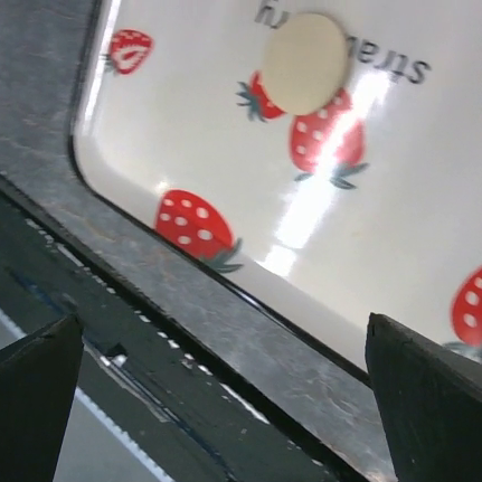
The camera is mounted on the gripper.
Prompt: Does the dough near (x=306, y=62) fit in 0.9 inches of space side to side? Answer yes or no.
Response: no

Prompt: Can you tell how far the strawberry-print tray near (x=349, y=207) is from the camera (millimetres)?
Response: roughly 281 millimetres

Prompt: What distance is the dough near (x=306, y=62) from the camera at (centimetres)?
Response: roughly 27.4 centimetres

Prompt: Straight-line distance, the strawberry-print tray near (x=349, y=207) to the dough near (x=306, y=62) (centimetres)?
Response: roughly 8.6 centimetres

